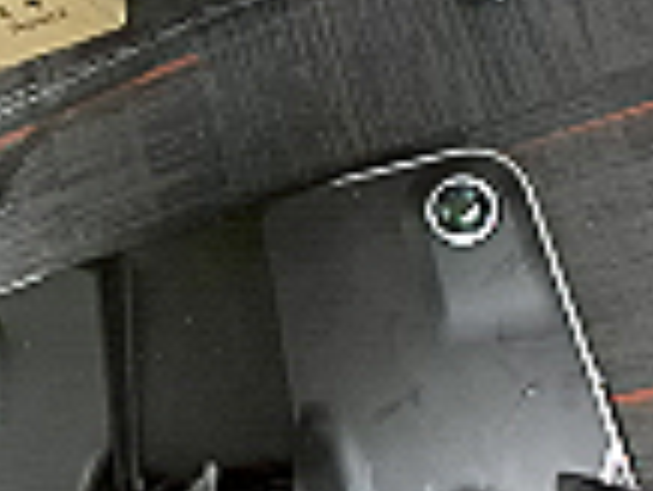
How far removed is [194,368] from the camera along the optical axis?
50.8cm

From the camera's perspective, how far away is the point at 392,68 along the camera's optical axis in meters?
0.714

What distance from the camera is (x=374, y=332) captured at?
16.89 inches

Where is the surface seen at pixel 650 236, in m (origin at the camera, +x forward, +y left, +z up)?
(0.627, -0.378, 0.011)

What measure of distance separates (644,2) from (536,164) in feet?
0.747

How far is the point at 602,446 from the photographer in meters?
0.373

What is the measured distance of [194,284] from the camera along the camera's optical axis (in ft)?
1.750

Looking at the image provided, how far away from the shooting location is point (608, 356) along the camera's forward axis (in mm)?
631

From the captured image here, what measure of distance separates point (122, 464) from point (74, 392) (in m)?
0.086

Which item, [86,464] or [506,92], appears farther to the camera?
[506,92]

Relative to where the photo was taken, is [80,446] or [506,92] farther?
[506,92]

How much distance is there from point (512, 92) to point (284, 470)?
52.4 centimetres

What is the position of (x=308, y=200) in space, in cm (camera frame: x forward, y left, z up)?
(46.6, 1.6, 4.0)

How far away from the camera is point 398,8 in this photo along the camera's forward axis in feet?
2.350

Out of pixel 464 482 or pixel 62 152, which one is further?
pixel 62 152

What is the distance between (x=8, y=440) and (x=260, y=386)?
276mm

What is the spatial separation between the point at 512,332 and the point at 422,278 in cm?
7.8

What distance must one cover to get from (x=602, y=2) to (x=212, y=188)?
0.563 metres

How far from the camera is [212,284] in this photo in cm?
52.4

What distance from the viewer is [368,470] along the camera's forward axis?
411 mm

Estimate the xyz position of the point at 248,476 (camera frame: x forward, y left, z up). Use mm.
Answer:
(464, 70, -206)
